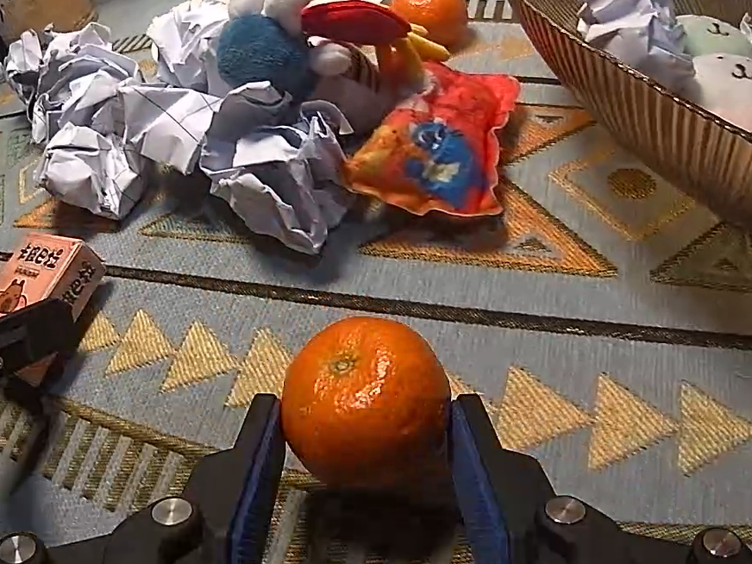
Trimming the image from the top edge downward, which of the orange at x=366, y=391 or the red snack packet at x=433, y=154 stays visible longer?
The orange.

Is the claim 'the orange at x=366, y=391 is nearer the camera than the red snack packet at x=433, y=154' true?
Yes.

